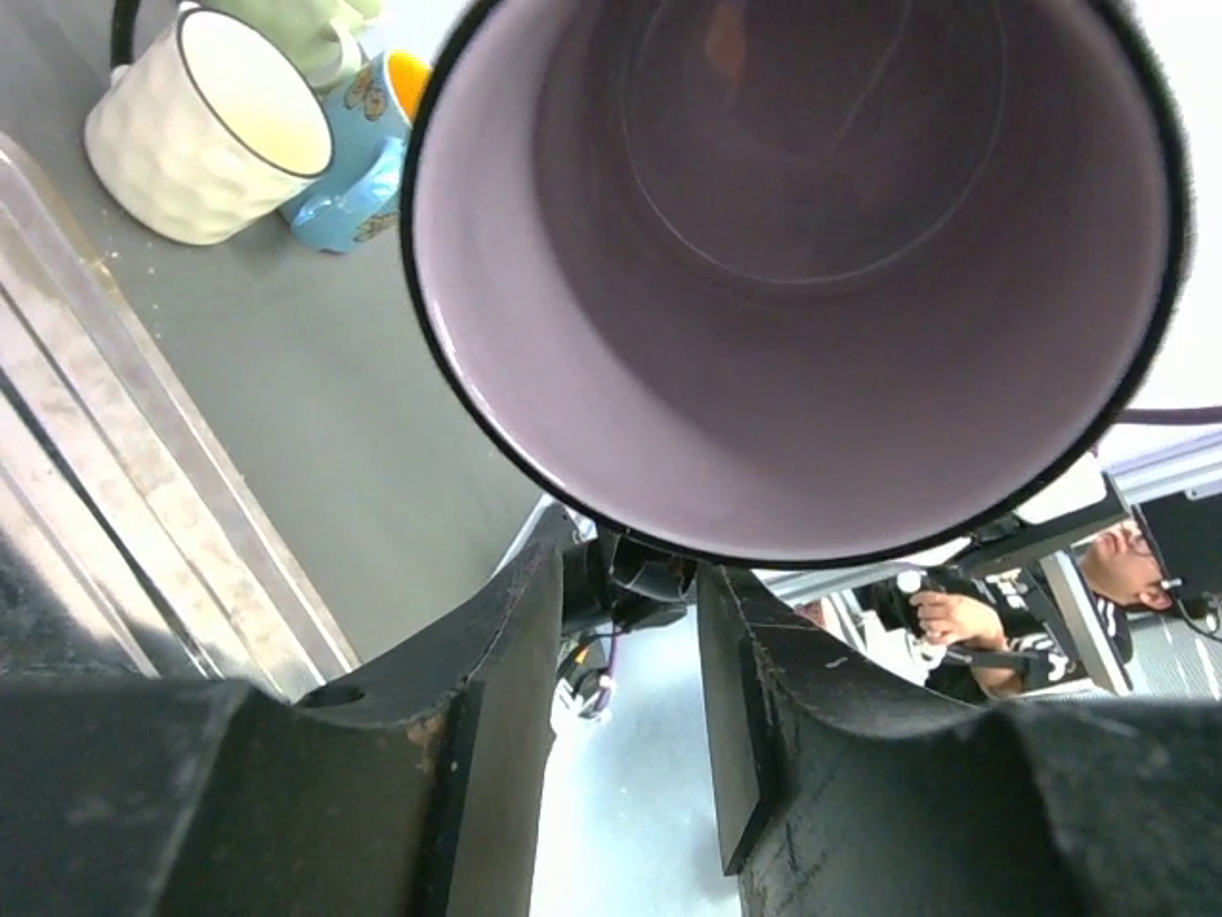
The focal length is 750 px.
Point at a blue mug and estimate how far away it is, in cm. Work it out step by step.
Location: (350, 205)
Endpoints: (325, 249), (403, 52)
Size in pixels = √((403 - 325)² + (249 - 52)²) = 212 px
Real size ≈ 13.1 cm
Distance from the camera = focal length · real size / size in pixels = 750 · 13.1 / 212 = 46.3 cm
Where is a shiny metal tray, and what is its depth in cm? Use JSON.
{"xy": [146, 564], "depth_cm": 32.4}
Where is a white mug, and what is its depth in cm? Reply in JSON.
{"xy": [205, 132], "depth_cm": 34.1}
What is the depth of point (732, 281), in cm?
15.9
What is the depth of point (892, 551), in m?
0.11
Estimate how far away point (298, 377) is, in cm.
44.4
